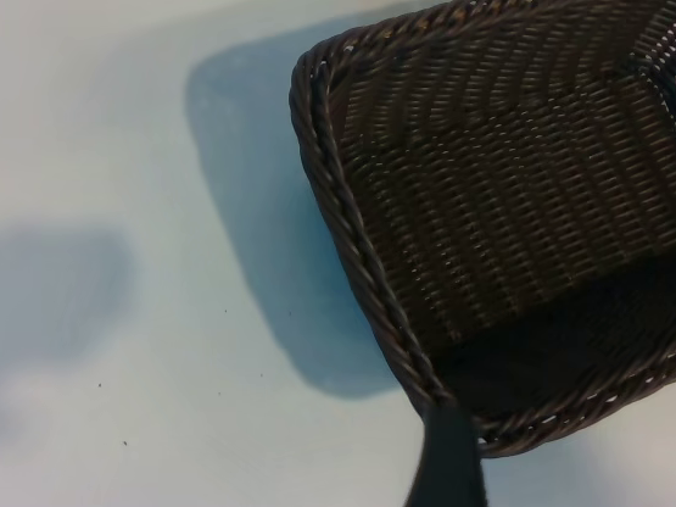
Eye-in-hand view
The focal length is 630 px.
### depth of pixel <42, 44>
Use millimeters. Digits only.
348

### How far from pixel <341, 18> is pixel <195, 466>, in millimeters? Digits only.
279

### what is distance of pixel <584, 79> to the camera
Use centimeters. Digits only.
41.4

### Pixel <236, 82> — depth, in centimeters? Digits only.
37.4

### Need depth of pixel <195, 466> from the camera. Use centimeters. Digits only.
32.1

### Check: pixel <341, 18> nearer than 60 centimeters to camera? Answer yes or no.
yes

